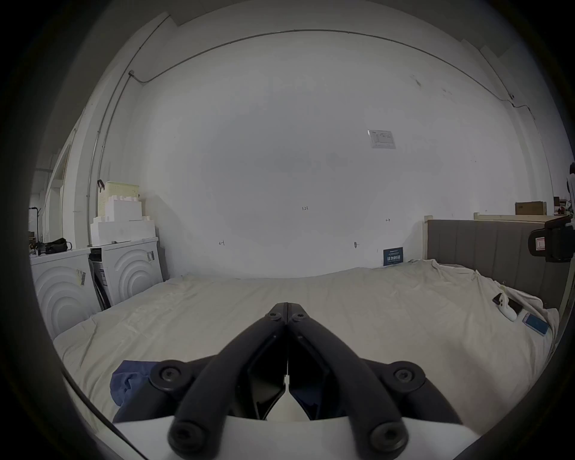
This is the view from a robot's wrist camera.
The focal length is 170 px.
The camera is separated from point (231, 242) by 48.0 in.
Out of point (388, 112) and point (389, 315), closest to the camera is point (389, 315).
Ranking point (255, 242) and point (180, 346) by depth, the farther comes out as point (255, 242).
The depth of point (158, 201) is 50.0 in.
